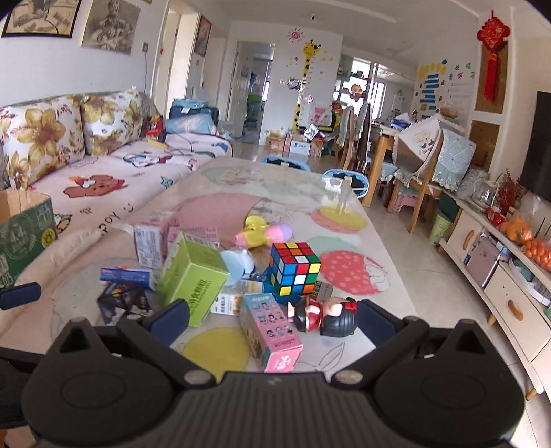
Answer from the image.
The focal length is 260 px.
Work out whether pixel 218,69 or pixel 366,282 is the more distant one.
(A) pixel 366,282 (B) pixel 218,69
B
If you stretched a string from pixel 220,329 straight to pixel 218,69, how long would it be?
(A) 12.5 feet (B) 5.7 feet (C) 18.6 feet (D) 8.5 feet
A
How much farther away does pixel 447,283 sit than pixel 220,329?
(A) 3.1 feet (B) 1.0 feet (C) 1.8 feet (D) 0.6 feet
A
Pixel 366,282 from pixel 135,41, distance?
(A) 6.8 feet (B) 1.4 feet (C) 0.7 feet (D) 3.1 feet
A
